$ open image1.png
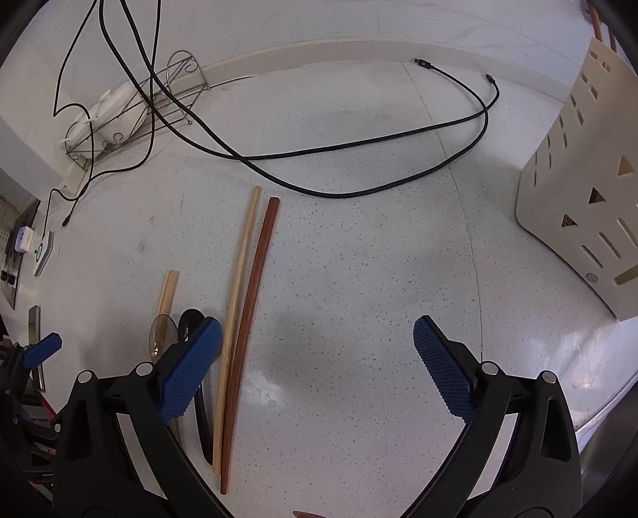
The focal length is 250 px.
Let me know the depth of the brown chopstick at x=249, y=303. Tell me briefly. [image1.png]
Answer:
Close to 6.4in.
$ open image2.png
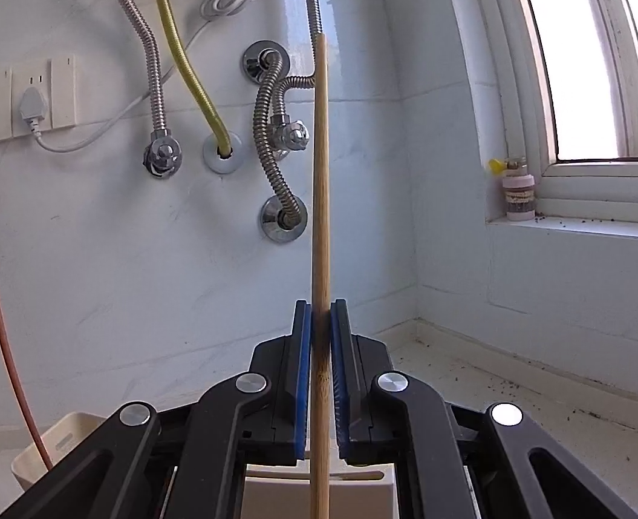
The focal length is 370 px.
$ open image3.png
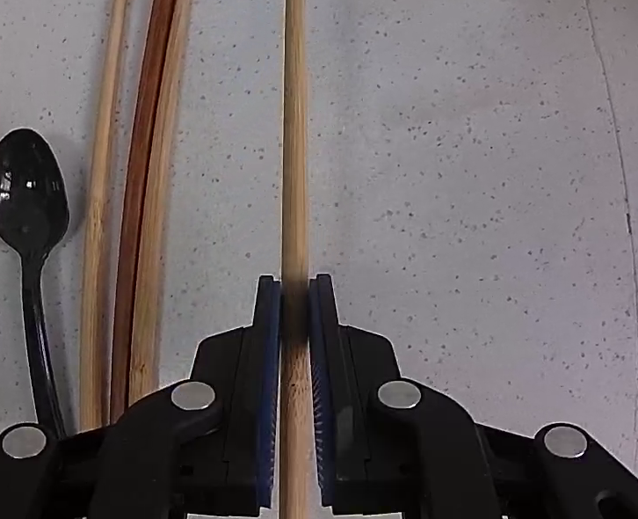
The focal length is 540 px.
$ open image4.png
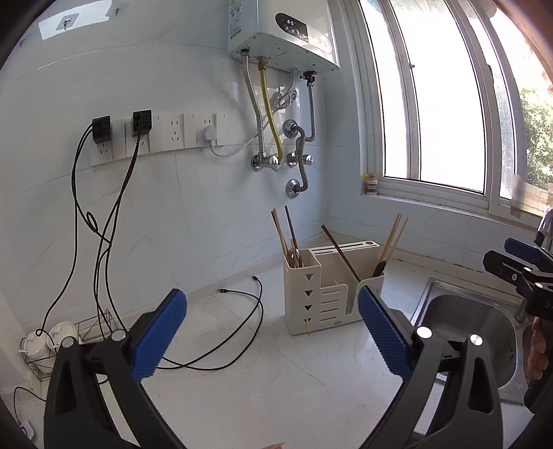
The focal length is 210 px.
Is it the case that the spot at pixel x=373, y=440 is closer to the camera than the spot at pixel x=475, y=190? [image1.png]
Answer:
yes
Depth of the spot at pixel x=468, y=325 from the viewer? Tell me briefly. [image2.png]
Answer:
Estimated at 20.5in.
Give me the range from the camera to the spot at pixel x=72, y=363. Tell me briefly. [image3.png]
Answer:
6.4in.
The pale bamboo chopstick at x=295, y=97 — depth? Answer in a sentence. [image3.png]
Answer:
Its depth is about 5.4in.
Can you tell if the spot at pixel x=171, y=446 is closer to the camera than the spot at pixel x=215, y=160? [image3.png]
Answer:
yes
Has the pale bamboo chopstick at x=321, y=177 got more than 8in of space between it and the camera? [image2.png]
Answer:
no
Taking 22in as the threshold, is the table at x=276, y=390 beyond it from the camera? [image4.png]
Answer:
no
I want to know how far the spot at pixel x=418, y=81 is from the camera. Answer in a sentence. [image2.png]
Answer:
The spot at pixel x=418, y=81 sits about 19.4in away.
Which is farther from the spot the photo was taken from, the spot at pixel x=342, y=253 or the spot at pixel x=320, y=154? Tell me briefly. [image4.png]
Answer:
Looks like the spot at pixel x=320, y=154.
